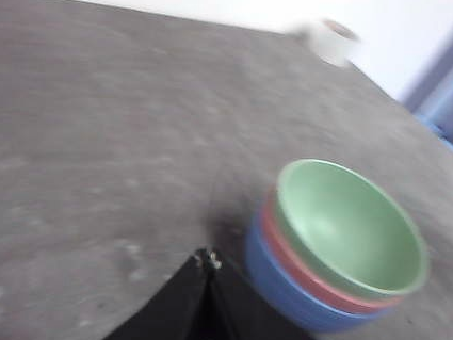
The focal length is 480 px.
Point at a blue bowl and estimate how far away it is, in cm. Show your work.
Position in the image: (274, 282)
Endpoints: (247, 250), (354, 325)
Size in pixels = √((354 - 247)² + (325 - 250)²) = 131 px
Real size ≈ 11.0 cm
Depth = focal length × real size / size in pixels = 480 × 11.0 / 131 = 40.3 cm
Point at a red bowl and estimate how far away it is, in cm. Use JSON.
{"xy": [295, 266], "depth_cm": 38.4}
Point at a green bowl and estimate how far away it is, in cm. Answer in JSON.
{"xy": [354, 236], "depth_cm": 50.7}
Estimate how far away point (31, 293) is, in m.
0.374
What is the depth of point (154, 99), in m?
0.668
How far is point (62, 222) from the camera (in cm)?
44.0
